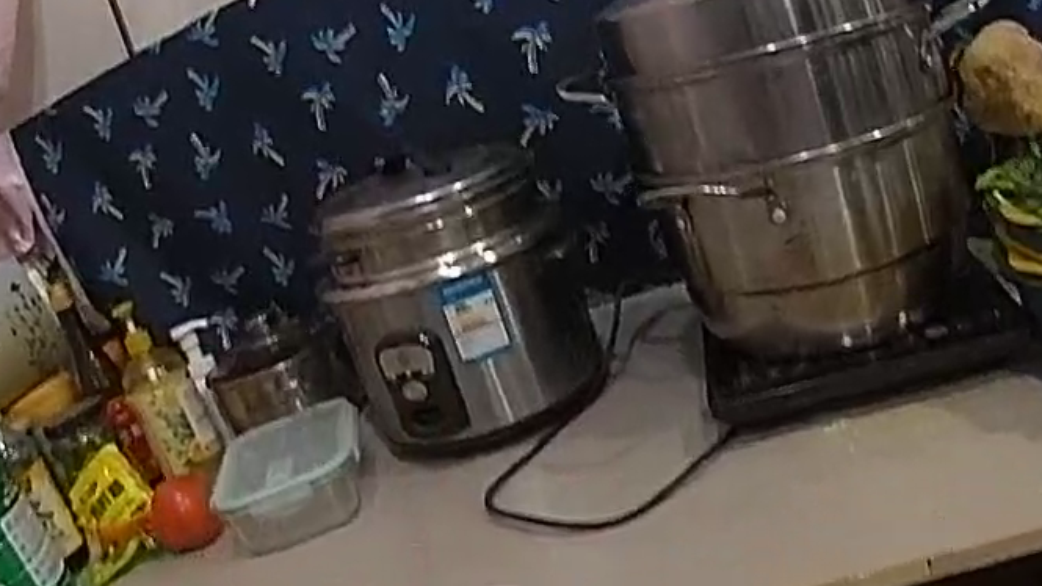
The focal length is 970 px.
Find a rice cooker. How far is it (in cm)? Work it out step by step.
Location: (455, 285)
Edges: (345, 344), (571, 254)
Size in pixels = √((571 − 345)² + (344 − 254)²) = 243 px
Actual size ≈ 23.3 cm
Depth = focal length × actual size ÷ size in pixels = 970 × 23.3 ÷ 243 = 93.0 cm
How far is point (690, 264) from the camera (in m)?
0.806
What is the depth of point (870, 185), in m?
0.690
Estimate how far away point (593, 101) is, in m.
1.067
